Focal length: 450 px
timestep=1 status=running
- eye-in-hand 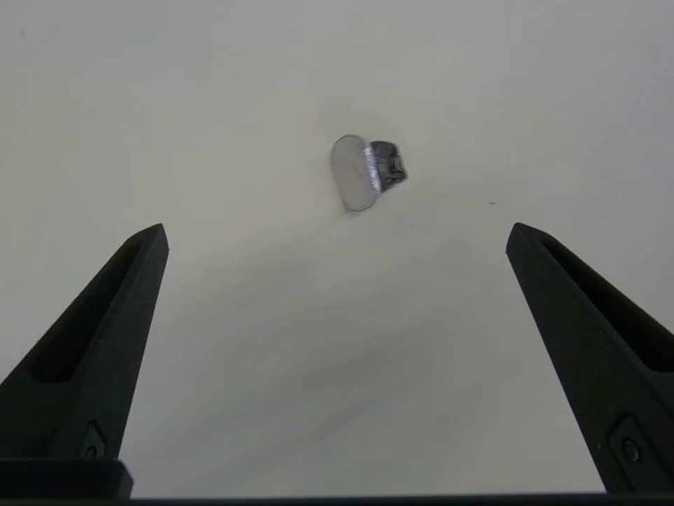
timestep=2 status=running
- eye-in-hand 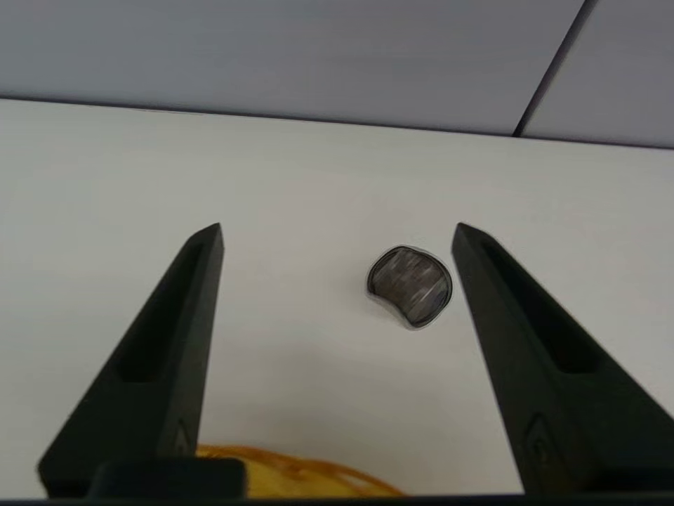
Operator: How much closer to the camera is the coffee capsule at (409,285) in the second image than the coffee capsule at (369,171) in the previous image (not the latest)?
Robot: 0.04 m
